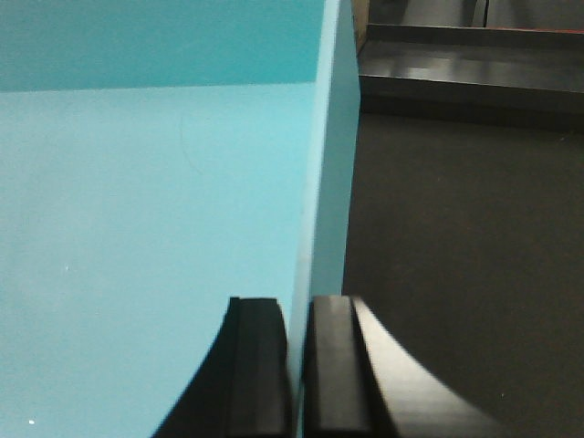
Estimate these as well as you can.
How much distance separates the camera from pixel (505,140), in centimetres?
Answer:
Roughly 81.7 centimetres.
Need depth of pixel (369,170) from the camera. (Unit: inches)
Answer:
It's 31.2 inches away.
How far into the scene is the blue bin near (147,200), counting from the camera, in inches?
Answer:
Approximately 9.6 inches.
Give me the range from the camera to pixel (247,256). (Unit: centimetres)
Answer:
I'd estimate 22.7 centimetres.
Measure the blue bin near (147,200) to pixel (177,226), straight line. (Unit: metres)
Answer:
Just about 0.024 metres.
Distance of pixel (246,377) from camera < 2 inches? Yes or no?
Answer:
no
